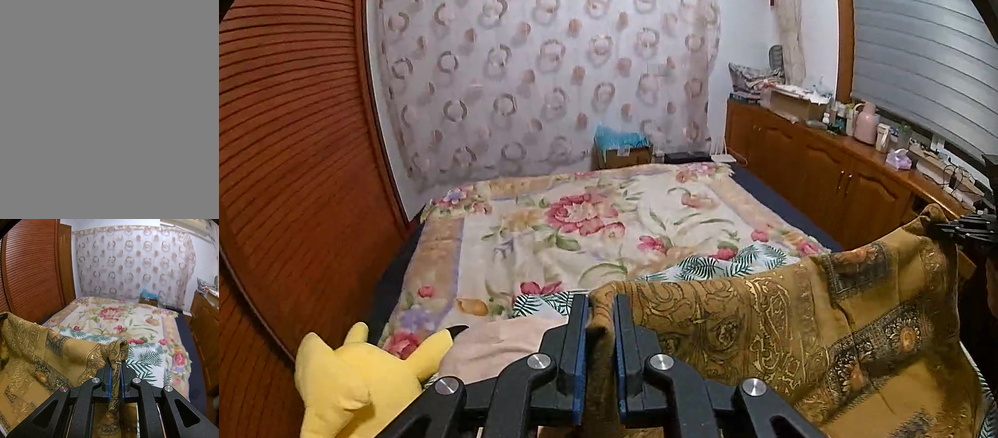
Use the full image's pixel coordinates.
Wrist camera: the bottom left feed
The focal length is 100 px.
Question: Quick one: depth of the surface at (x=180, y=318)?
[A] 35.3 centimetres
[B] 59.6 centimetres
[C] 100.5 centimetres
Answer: C

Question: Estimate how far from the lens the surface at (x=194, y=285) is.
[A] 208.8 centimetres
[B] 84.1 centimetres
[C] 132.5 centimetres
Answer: C

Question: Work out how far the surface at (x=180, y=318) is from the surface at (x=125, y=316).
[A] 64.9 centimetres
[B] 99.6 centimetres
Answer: A

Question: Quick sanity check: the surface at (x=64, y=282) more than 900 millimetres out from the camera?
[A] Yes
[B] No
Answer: A

